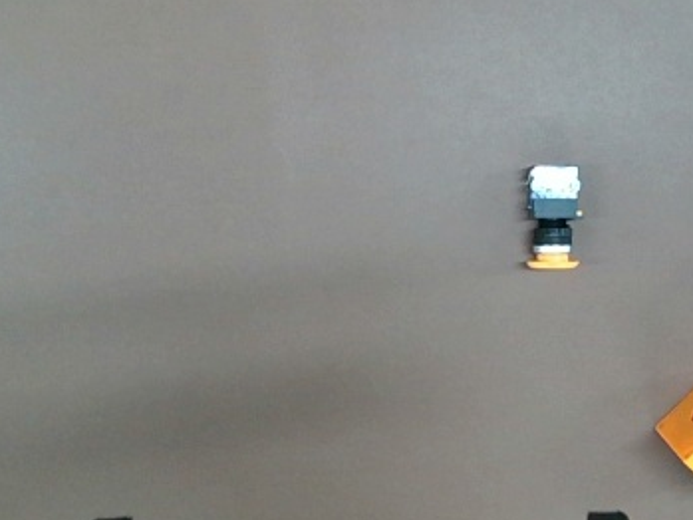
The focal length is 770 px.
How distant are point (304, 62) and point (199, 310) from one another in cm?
21.1

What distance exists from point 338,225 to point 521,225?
14.1cm

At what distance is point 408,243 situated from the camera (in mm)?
597

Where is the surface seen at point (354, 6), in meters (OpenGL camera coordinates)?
(0.007, 0.191, -0.577)

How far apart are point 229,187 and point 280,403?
177 mm

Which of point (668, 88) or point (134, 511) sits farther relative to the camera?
point (134, 511)

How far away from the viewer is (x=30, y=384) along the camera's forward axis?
64.7cm

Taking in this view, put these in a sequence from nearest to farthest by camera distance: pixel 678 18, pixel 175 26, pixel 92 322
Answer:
pixel 678 18, pixel 175 26, pixel 92 322

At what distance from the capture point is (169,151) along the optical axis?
0.609 metres

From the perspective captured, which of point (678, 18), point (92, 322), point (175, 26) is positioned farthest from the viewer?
point (92, 322)

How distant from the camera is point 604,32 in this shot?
0.558 m

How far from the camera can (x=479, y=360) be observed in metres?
0.602

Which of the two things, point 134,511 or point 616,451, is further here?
point 134,511

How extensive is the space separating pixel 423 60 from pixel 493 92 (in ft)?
0.190

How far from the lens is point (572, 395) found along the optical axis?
1.958 feet

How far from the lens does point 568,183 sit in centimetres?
55.6

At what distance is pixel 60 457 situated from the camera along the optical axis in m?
0.652

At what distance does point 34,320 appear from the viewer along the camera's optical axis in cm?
64.0

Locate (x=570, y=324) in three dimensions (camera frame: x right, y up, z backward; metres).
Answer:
(0.176, -0.051, -0.590)

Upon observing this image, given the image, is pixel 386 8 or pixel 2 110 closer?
pixel 386 8

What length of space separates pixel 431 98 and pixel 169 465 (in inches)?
14.30

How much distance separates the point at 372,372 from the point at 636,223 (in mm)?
236

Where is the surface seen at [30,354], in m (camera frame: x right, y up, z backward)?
(-0.254, -0.076, -0.643)
